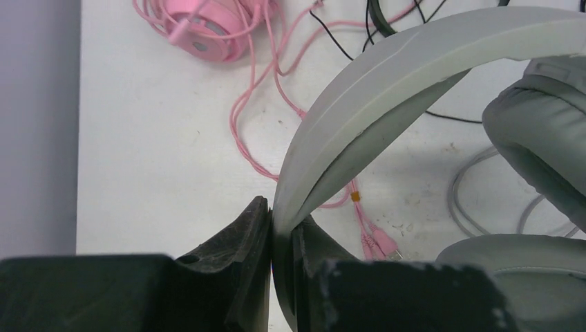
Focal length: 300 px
> What distance is the big white-grey headset at 387,76 from the camera at in centimeters? Round it. Answer in JSON.
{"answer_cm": 9}
> What distance is the pink headset at 207,24 from the camera at in centimeters? Round it. Answer in JSON.
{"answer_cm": 33}
> What distance is the spot at 234,239 from the camera at in centimeters? Round it. Answer in JSON.
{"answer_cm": 9}
> What distance is the spot at 531,17 from the camera at in centimeters? Round it. Answer in JSON.
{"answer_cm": 8}
> What distance is the spot at 396,272 from the camera at in centimeters? Round it. Answer in JSON.
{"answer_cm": 3}
> What distance is the spot at 131,124 from the camera at in centimeters? Round it. Answer in JSON.
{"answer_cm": 43}
> Say the depth of the spot at 332,180. Use centimeters. Round it. Answer in JSON.
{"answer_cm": 11}
